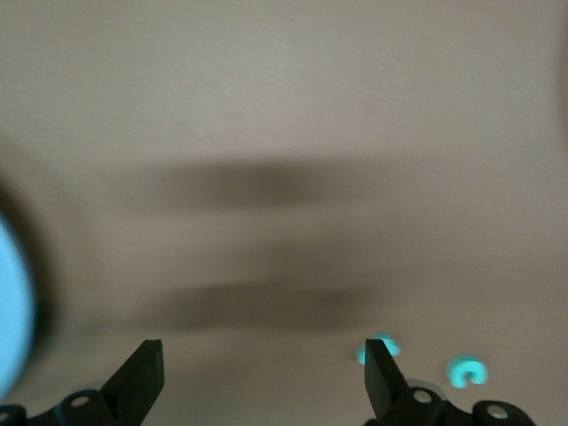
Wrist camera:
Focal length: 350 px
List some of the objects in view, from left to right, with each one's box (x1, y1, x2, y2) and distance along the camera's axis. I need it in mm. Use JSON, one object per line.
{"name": "light blue round object", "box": [0, 212, 35, 400], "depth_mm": 197}
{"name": "teal curved plastic piece", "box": [446, 355, 488, 389], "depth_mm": 251}

